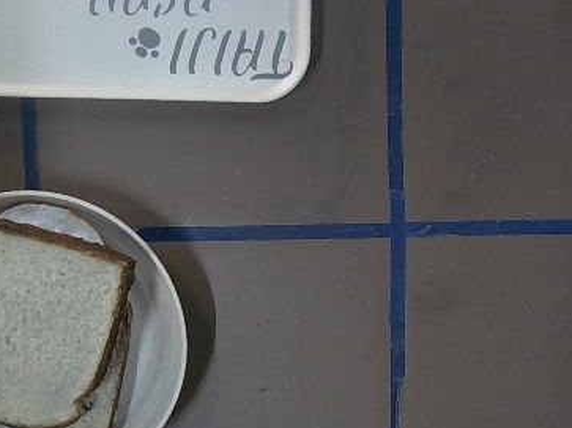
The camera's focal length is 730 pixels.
Guess how far the spot at (x=339, y=228) is from the lens.
[1] 193.3 inches
[2] 41.7 inches
[3] 89.8 inches
[4] 19.4 inches
[4]
i need the depth for the spot at (x=552, y=255)
[1] 5.9 inches
[2] 18.8 inches
[3] 10.5 inches
[2]
What's the camera's distance to the spot at (x=293, y=46)?
[1] 38.5 inches
[2] 19.1 inches
[3] 77.6 inches
[4] 156.4 inches
[2]
How far off is the spot at (x=358, y=95) from whoever took this picture?
[1] 10.2 inches
[2] 19.1 inches
[2]
what depth is the spot at (x=317, y=394) at
[1] 33.3 inches
[2] 19.7 inches
[2]
Tell me how far into the scene the spot at (x=262, y=331) sits, measured from the camera.
[1] 19.8 inches
[2] 10.8 inches
[1]
Give the depth of the spot at (x=14, y=291) relative to the camera.
[1] 18.6 inches
[2] 8.5 inches
[3] 3.9 inches
[1]
